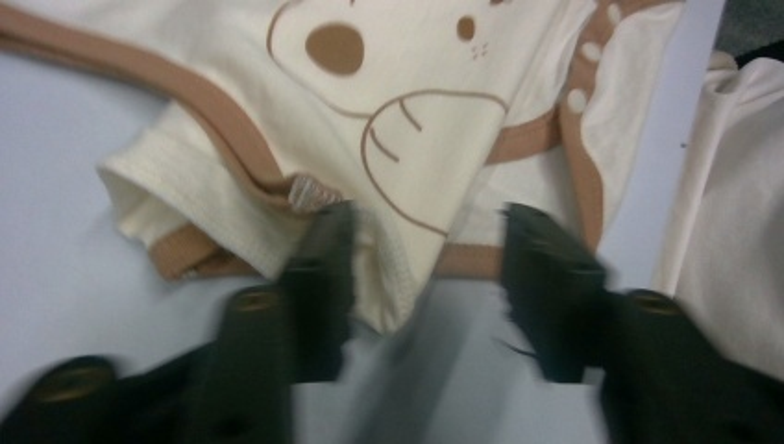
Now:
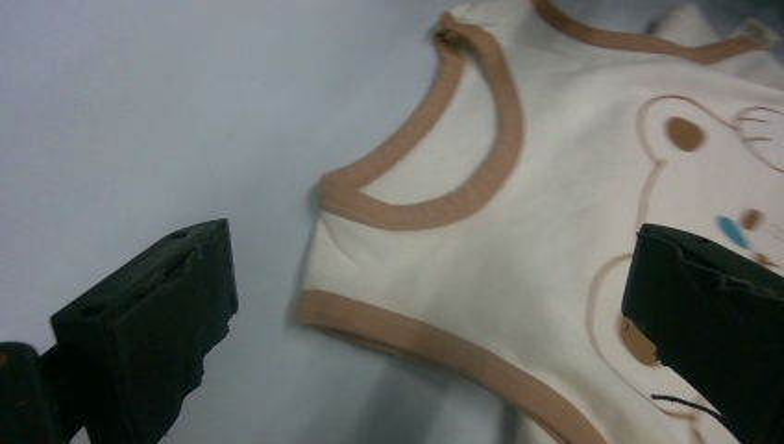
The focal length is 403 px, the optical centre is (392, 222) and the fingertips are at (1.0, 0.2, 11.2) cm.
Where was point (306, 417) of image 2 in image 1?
out of view
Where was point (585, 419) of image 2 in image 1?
[228, 96]
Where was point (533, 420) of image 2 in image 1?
[175, 101]
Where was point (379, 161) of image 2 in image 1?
out of view
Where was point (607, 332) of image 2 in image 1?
[292, 42]
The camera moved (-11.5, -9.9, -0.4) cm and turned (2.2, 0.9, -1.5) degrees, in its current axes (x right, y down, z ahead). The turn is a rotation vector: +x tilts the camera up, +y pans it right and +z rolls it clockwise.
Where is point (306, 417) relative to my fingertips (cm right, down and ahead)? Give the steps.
In image 1: out of view, so can't triangulate
Depth by eye ≈ 13.1 cm
Right of the camera = (x - centre x) × depth / focal length = (306 - 392) × 13.1 / 403 = -2.8 cm
Down from the camera = (y - centre y) × depth / focal length = (417 - 222) × 13.1 / 403 = 6.3 cm
From the fingertips = (right, down, depth) - fingertips = (-2.8, 6.3, 13.1) - (1.0, 0.2, 11.2) = (-3.8, 6.1, 1.9) cm
Between the fingers? no
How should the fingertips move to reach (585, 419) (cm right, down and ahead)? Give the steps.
In image 1: (228, 96)
Lens distortion: small
Without the rotation = (228, 96) rotated by (-2.2, -0.9, 1.5) degrees = (226, 108)
Shift in x = 226 - 585 = -359 px
Pixels from centre = 226 - 392 = -166 px
Depth = (focal length × move right - pixels from centre × move ahead) / shift = (403 × (-11.5) - (-166) × (-0.4)) / (-359) = (-4634.5 - 66.4) / (-359) = -4700.9 / (-359) = 13.1 cm
Right of the camera = (x - centre x) × depth / focal length = (585 - 392) × 13.1 / 403 = 6.3 cm
Down from the camera = (y - centre y) × depth / focal length = (419 - 222) × 13.1 / 403 = 6.4 cm
From the fingertips = (right, down, depth) - fingertips = (6.3, 6.4, 13.1) - (1.0, 0.2, 11.2) = (5.3, 6.2, 1.9) cm
Between the fingers? no
